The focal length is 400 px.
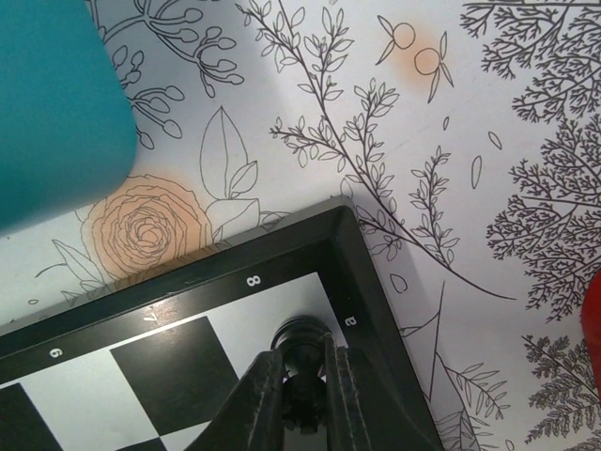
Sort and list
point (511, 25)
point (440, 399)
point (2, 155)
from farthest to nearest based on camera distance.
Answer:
1. point (440, 399)
2. point (511, 25)
3. point (2, 155)

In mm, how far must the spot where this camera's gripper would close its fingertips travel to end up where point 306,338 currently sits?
8

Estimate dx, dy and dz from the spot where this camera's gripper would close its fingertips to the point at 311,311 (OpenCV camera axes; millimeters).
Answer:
(0, -12, 13)

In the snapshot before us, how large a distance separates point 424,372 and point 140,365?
87 millimetres

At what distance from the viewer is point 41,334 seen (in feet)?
0.380

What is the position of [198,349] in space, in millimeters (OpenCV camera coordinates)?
(-29, 35, 113)

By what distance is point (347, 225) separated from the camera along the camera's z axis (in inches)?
4.02

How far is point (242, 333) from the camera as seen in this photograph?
0.111 m

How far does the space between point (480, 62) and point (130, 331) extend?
11.9cm

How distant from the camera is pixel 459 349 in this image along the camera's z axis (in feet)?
0.413

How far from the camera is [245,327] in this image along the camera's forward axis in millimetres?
110

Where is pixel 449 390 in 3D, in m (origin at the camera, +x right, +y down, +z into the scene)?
(0.048, 0.054, 0.130)

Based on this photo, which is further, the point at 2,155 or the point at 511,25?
the point at 511,25

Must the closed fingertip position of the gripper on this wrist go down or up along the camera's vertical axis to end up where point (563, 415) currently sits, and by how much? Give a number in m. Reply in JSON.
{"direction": "down", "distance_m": 0.028}

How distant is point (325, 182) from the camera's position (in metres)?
0.115

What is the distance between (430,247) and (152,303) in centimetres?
8.0

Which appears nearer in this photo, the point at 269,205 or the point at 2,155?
the point at 2,155

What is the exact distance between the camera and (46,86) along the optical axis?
0.080 metres

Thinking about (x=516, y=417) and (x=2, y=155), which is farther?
(x=516, y=417)

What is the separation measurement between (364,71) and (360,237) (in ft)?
0.144

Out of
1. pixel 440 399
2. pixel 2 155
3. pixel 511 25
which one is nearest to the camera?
pixel 2 155

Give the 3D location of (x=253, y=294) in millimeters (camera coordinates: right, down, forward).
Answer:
(-13, 18, 107)

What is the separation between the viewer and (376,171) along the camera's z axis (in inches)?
4.47

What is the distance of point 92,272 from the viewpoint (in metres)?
0.127

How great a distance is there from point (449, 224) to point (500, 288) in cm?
2.6

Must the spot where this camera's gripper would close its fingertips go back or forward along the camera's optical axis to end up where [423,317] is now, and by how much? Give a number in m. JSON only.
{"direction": "forward", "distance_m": 0.029}
